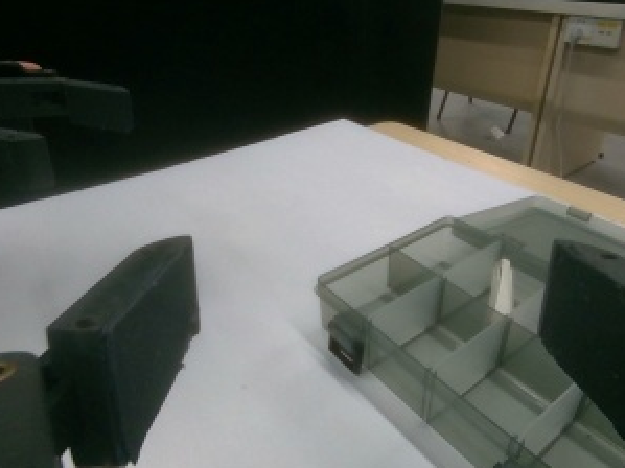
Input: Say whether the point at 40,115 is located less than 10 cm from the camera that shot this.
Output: Nope
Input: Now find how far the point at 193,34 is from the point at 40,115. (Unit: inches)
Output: 25.8 in
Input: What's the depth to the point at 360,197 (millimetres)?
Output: 468 mm
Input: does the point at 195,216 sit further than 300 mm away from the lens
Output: Yep
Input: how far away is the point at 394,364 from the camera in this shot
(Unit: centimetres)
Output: 24.3 cm
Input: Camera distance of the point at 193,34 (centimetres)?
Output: 84.3 cm
